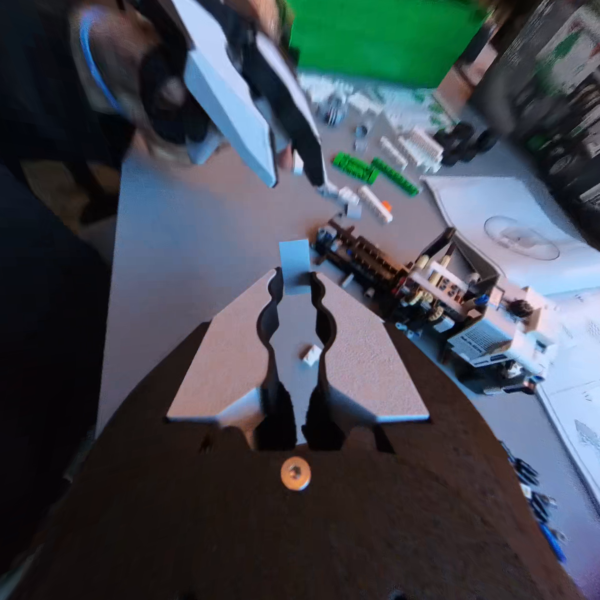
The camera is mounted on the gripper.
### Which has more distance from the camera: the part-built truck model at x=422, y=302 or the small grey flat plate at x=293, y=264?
the part-built truck model

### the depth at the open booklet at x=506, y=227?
12.7 inches

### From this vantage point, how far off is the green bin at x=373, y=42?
14.8 inches

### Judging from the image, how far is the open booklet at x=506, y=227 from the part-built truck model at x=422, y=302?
9.2 inches

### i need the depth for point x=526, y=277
10.4 inches

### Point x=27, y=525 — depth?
7.7 inches

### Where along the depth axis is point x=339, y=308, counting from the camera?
4.0 inches

